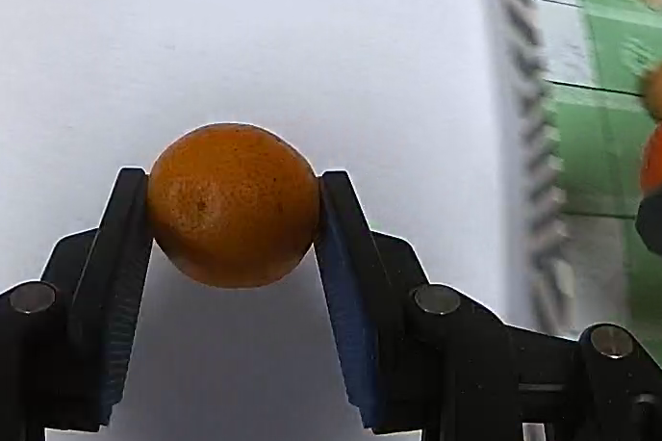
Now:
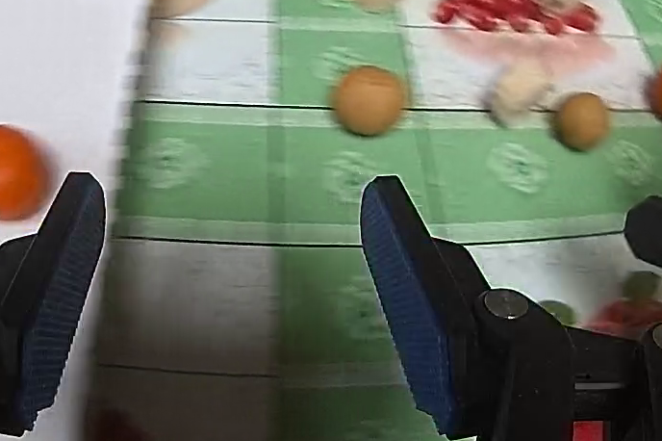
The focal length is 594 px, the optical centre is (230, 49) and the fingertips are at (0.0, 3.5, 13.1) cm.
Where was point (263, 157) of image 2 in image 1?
[600, 136]
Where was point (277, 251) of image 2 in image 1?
[622, 223]
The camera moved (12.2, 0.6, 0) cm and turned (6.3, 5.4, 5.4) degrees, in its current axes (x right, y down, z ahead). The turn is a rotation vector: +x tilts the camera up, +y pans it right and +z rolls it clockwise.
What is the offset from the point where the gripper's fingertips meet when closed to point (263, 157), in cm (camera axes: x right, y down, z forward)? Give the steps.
Same point in image 1: (600, 136)
Lens distortion: too large to triangulate
Depth by eye ~ 21.6 cm
Right of the camera = (x - centre x) * depth / focal length = (263 - 230) * 21.6 / 594 = 1.2 cm
Down from the camera = (y - centre y) * depth / focal length = (157 - 49) * 21.6 / 594 = 3.9 cm
Offset = (right, down, depth) - fingertips = (1.2, 3.9, 21.6) - (0.0, 3.5, 13.1) = (1.2, 0.4, 8.5) cm
Would closing now pinch that exact spot? no
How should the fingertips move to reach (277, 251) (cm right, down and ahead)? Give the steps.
Same point in image 1: (622, 223)
Lens distortion: too large to triangulate
Depth by eye ~ 18.9 cm
Right of the camera ~ 1.6 cm
Down from the camera ~ 6.7 cm
Offset = (right, down, depth) - fingertips = (1.6, 6.7, 18.9) - (0.0, 3.5, 13.1) = (1.6, 3.2, 5.8) cm
Would closing now pinch that exact spot? no
